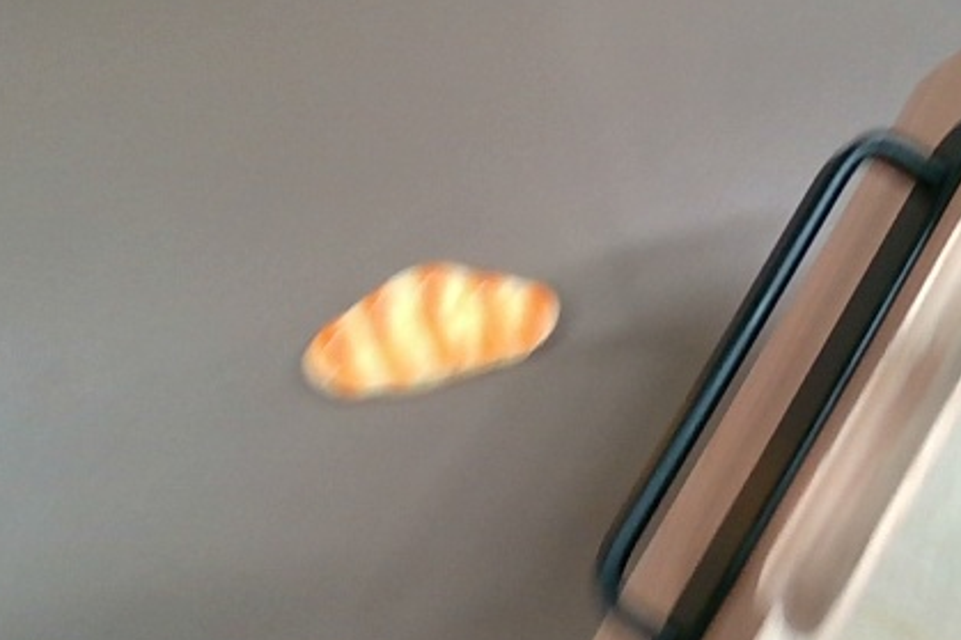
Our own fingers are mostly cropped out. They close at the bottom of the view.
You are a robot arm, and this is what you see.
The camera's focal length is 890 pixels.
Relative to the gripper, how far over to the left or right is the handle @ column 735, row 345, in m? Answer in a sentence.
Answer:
To line the gripper up with the handle @ column 735, row 345, it needs to move 0.057 m right.
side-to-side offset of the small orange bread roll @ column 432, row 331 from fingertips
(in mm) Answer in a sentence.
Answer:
To be in line with the small orange bread roll @ column 432, row 331, the fingertips should slide 66 mm left.
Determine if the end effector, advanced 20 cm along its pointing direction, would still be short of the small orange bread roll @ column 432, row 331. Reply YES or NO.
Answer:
YES.
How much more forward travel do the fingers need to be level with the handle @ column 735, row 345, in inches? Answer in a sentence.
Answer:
Measured along the approach axis, the fingertips are short of the handle @ column 735, row 345 by 3.9 in.
